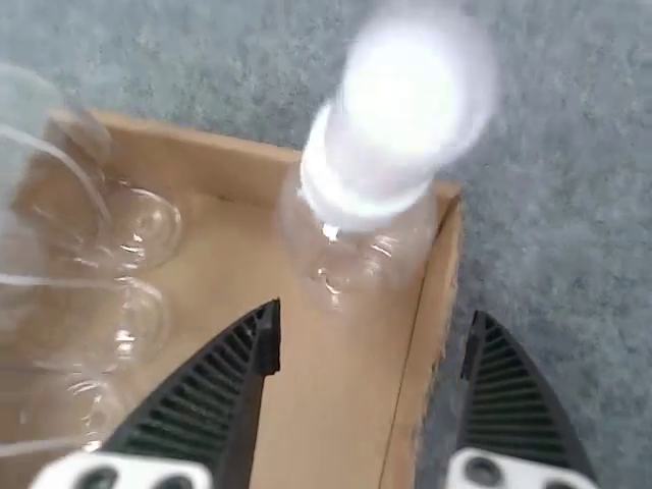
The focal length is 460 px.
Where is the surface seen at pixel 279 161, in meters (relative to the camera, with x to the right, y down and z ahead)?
(-0.022, -0.033, 0.180)

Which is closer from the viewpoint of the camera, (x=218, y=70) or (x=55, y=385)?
(x=55, y=385)

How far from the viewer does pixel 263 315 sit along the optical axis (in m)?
0.12

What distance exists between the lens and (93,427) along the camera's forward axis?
0.20 m

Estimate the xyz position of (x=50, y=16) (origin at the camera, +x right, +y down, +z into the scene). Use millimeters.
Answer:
(-176, -140, 281)

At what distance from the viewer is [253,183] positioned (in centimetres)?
20.5

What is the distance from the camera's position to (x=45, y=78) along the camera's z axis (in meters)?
0.26

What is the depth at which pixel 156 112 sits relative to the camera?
0.825 ft

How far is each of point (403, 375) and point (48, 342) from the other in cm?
15.7

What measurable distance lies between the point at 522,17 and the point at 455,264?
0.17m

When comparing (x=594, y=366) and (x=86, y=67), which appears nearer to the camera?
(x=594, y=366)

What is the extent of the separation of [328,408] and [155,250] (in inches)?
4.33

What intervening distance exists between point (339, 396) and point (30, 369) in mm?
134

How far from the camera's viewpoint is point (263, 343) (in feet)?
0.38

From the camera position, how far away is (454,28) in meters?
0.26

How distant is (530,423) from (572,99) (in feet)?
0.68

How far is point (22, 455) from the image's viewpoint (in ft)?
0.62

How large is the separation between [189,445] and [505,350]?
72mm

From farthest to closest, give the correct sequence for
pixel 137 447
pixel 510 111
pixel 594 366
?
pixel 510 111 → pixel 594 366 → pixel 137 447

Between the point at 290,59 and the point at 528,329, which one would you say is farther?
the point at 290,59

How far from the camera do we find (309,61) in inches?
10.18

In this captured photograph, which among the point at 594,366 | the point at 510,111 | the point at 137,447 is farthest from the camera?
the point at 510,111

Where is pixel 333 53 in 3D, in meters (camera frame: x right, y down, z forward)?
(-0.002, -0.108, 0.260)
